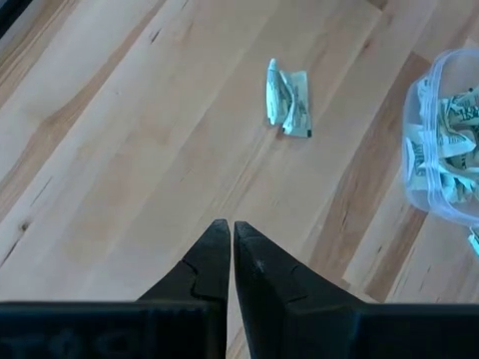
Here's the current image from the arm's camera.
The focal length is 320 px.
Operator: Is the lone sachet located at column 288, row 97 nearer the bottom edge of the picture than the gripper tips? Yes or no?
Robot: No.
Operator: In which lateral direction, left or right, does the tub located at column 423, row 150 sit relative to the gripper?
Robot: right
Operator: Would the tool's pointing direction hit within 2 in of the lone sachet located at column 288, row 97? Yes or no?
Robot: No.
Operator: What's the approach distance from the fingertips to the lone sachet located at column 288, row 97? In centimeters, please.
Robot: 20.4
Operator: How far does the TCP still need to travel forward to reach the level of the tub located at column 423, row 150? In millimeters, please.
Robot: 167
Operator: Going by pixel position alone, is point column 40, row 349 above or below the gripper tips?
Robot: Below.
